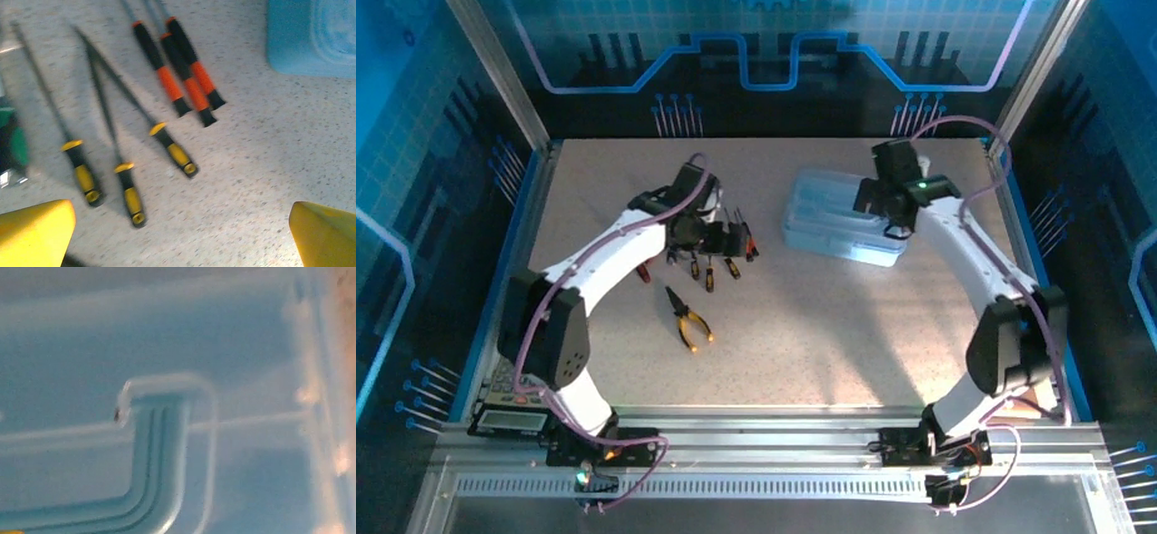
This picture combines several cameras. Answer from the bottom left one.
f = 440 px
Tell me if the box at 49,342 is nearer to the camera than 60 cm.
Yes.
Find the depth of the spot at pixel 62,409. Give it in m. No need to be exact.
0.30 m.
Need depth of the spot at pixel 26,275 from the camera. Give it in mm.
323 mm.
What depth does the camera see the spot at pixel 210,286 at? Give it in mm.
296 mm.
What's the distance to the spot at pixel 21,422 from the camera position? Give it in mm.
299 mm.
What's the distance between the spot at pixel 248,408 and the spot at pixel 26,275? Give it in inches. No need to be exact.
7 in.
